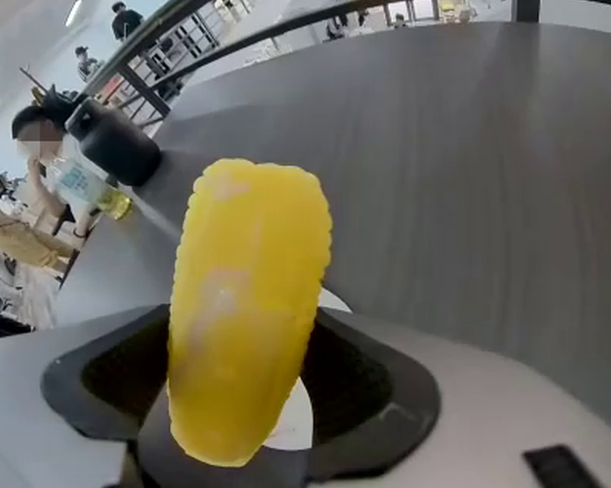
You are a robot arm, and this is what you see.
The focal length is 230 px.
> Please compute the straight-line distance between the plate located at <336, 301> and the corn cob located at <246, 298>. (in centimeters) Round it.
around 16 cm
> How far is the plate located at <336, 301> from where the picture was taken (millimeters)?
around 216 mm
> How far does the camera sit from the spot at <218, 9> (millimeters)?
around 2751 mm
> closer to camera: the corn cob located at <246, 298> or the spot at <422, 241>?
the corn cob located at <246, 298>
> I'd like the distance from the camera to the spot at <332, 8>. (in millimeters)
around 395 mm
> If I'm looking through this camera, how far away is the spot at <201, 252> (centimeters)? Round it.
around 7 cm
